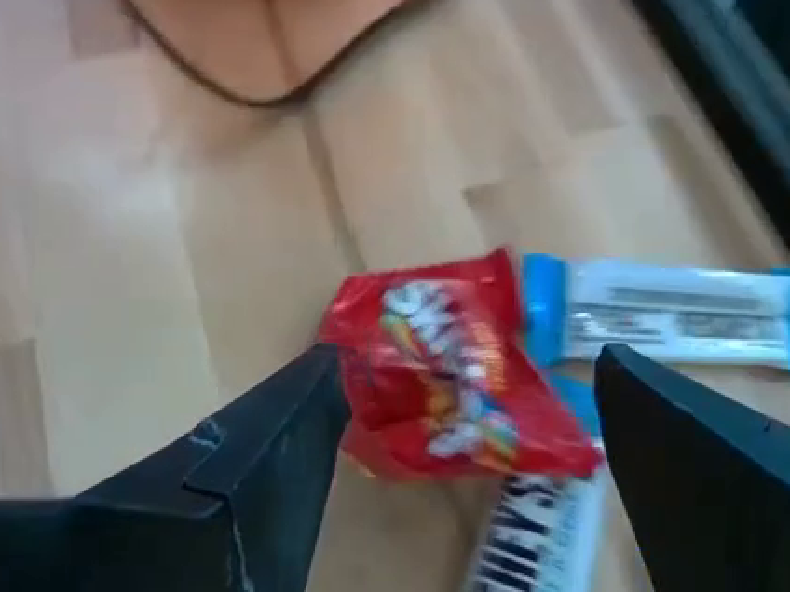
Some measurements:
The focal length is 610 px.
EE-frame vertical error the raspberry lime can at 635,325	Not in frame
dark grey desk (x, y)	Not in the image
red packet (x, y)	446,397
